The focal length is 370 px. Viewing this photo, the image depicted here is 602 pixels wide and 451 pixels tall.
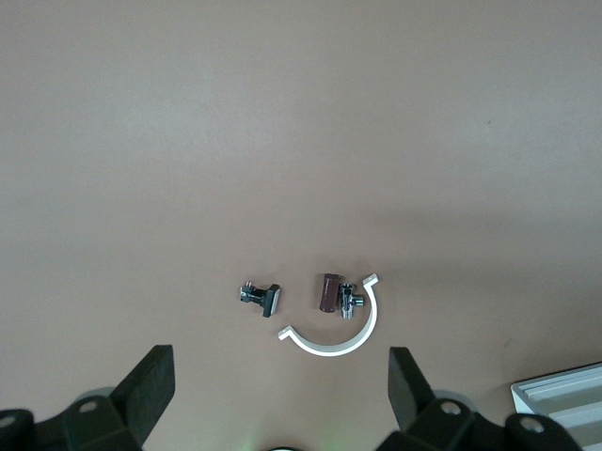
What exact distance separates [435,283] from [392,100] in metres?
0.313

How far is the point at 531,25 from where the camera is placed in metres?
0.547

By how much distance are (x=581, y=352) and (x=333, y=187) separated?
53.0 cm

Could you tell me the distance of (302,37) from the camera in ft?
1.835

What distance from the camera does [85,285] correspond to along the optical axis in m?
0.642

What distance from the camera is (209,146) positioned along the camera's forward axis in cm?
59.3

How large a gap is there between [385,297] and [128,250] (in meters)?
0.452

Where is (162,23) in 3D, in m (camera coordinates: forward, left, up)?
(0.562, 0.220, 0.321)

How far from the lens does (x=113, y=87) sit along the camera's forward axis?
1.905 feet

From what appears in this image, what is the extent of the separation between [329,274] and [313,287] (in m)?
0.037

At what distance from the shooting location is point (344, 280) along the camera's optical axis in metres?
0.627

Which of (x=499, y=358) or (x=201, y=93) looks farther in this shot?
(x=499, y=358)

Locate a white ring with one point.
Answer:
(350,348)

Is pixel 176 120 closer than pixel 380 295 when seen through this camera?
Yes

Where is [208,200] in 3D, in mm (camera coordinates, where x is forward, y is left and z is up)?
(609, 160, 48)

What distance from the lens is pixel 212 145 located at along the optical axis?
0.593m

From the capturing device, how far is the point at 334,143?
587 millimetres
